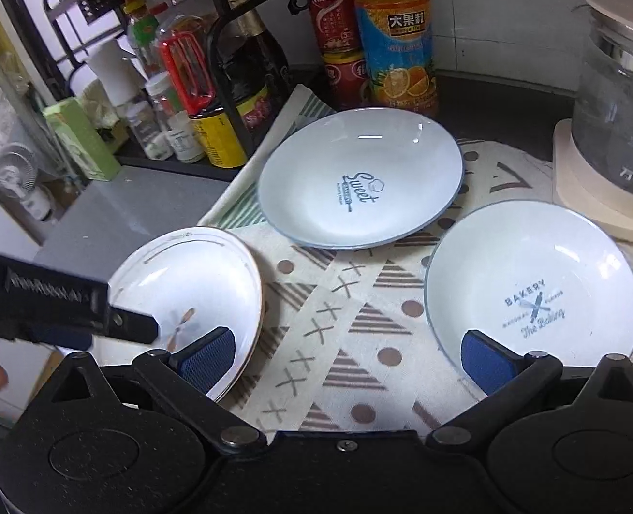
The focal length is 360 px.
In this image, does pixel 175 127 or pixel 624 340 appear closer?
pixel 624 340

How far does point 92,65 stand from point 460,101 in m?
0.508

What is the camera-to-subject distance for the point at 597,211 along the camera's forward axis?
0.243 metres

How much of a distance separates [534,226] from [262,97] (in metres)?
0.304

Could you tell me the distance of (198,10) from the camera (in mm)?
285

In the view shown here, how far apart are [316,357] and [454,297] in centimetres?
11.5

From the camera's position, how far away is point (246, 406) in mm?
259

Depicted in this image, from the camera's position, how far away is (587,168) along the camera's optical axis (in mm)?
244

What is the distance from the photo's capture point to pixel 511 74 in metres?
0.350

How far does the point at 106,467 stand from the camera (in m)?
0.044

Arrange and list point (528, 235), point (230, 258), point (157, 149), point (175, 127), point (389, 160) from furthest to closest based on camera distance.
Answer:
point (157, 149) > point (175, 127) > point (389, 160) > point (230, 258) > point (528, 235)

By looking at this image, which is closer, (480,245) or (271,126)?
(480,245)

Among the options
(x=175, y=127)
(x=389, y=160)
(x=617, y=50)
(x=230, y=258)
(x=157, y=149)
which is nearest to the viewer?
(x=617, y=50)

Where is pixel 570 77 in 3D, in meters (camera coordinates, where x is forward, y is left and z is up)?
(0.306, -0.294, 0.211)

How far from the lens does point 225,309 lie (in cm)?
31.0

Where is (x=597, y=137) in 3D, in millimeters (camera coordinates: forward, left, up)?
(217, -229, 97)

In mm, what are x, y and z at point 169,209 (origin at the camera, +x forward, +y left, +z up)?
(444, 195, 61)

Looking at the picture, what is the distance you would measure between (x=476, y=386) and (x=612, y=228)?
18.7 cm

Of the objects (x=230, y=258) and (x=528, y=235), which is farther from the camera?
(x=230, y=258)

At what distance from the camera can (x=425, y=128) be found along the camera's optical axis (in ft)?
1.139

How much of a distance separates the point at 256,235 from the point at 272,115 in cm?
14.0

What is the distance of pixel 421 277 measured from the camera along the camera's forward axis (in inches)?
11.29

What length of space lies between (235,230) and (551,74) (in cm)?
40.9
